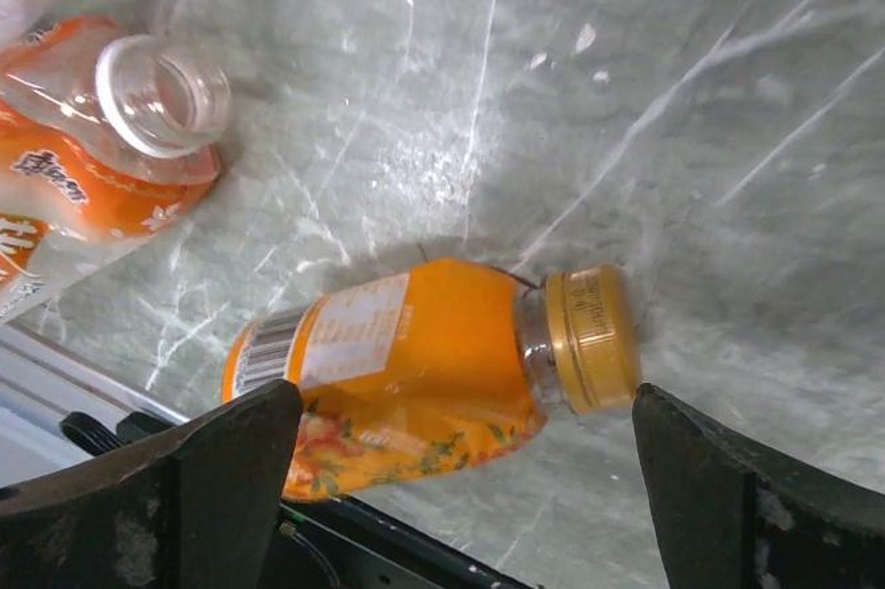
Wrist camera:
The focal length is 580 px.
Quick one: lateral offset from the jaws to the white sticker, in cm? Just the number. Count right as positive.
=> -3.0
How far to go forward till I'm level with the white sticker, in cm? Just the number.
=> 2.2
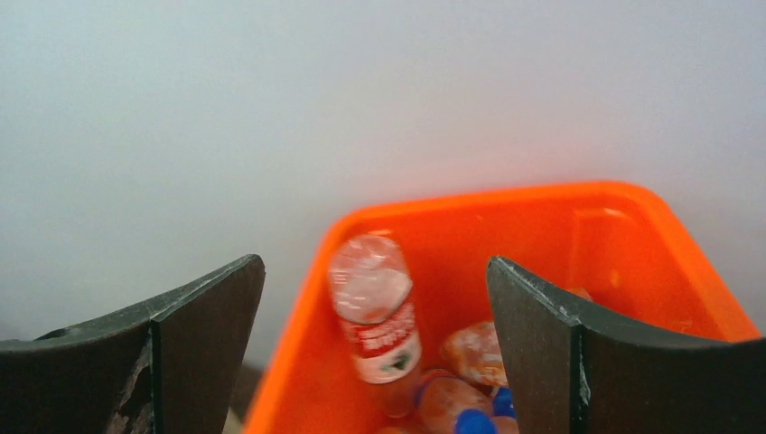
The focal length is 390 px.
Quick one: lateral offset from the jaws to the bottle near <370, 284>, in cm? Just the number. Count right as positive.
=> -1.1
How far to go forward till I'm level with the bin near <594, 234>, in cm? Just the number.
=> 14.1
